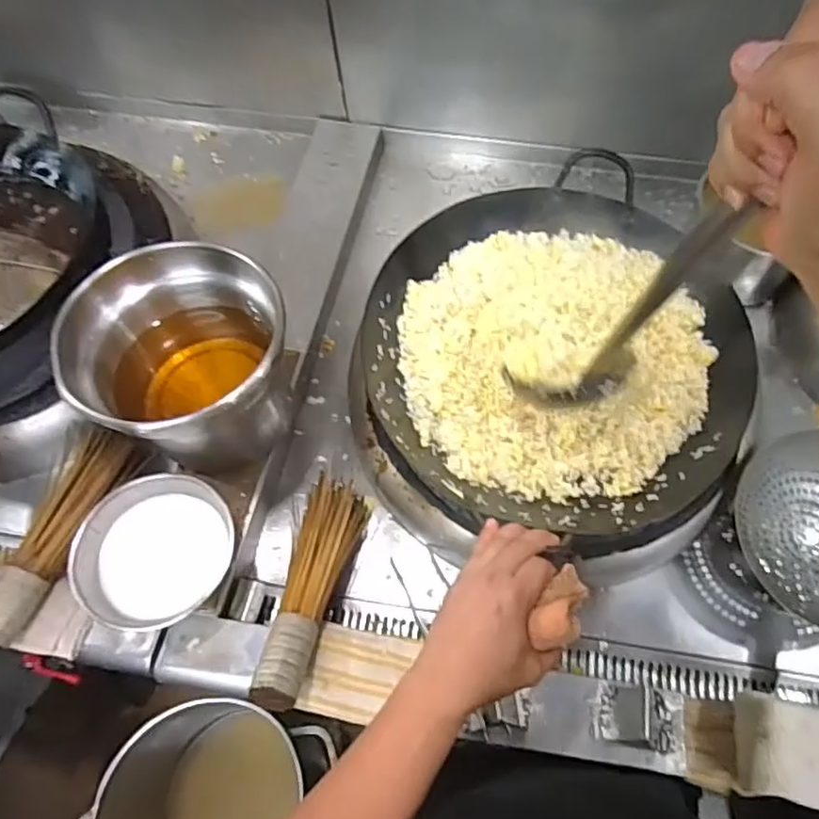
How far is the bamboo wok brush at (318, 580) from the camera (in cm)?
70.3
